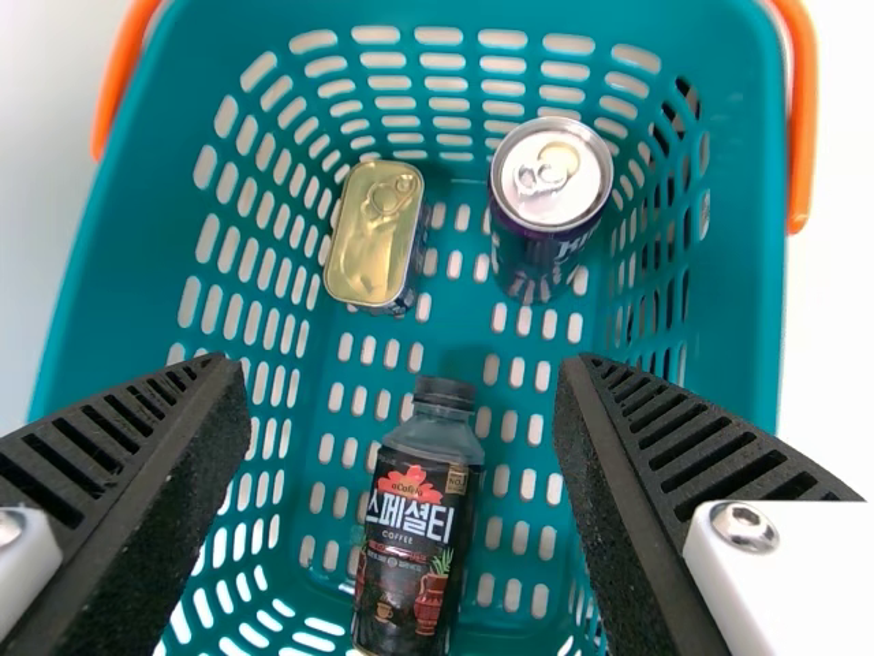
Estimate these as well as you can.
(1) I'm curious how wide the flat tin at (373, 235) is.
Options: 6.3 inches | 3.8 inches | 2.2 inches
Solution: 2.2 inches
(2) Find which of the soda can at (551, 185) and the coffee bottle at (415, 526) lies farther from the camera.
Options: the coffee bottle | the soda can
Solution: the coffee bottle
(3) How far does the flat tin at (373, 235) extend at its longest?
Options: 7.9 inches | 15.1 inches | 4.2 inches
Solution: 4.2 inches
